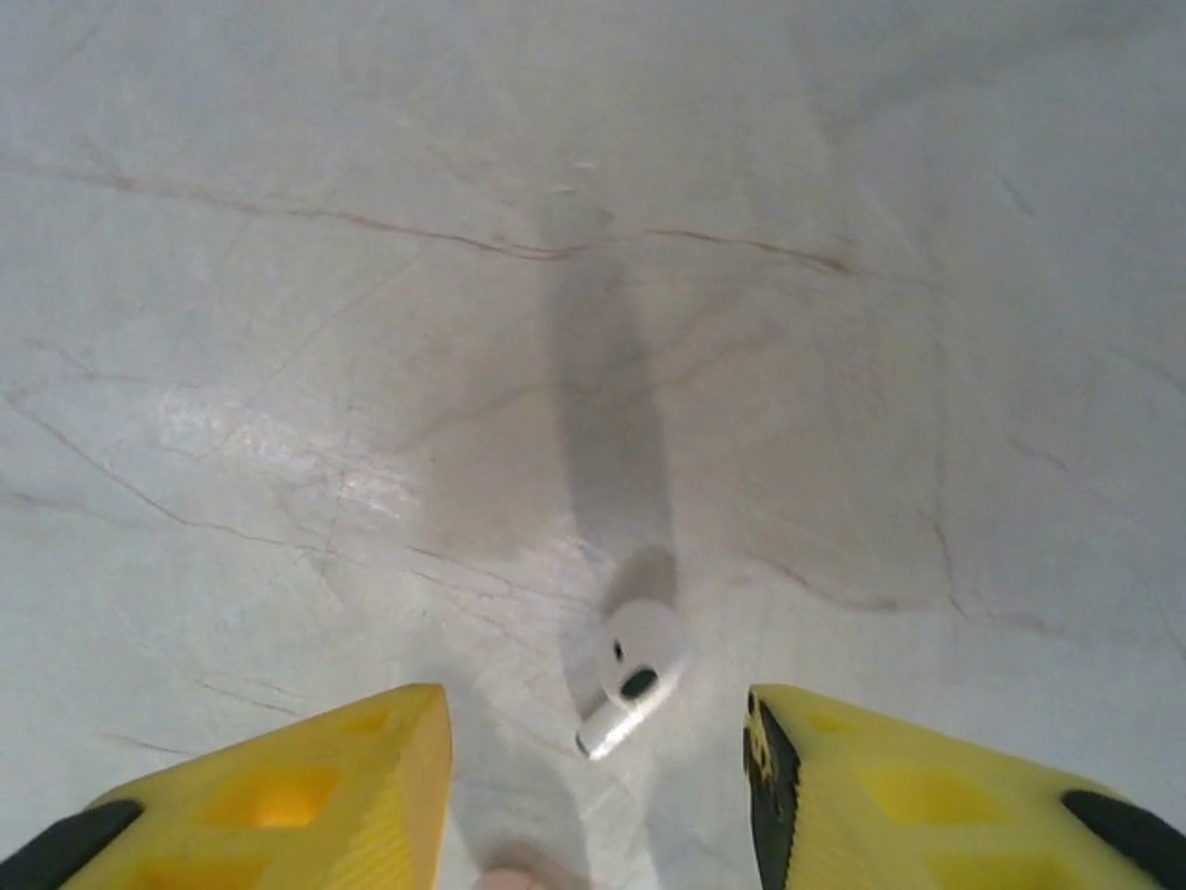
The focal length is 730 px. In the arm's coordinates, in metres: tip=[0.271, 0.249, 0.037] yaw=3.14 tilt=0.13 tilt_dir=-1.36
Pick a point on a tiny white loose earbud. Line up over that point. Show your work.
Tiny white loose earbud: pixel (629, 677)
Going straight down, the gripper lands at: (599, 616)
Offset right in the image ≈ 0.005 m
Offset up in the image ≈ -0.008 m
Image right, in the arm's axes = (cos(yaw), sin(yaw)) = (cos(3.14), sin(3.14)) = (-1.000, 0.002)
Image up, in the arm's axes = (-sin(yaw), cos(yaw)) = (-0.002, -1.000)
Move = offset right × image right + offset up × image up = 0.005 × (-1.000, 0.002) + (-0.008) × (-0.002, -1.000) = (-0.005, 0.008) m
Goal = tip + move = (0.271, 0.249) + (-0.005, 0.008) = (0.266, 0.257) m
Length of the move = √((-0.005)² + 0.008²) = 0.009 m
Lined up before the move (within 0.02 m)? 0.009 < 0.02, so yes
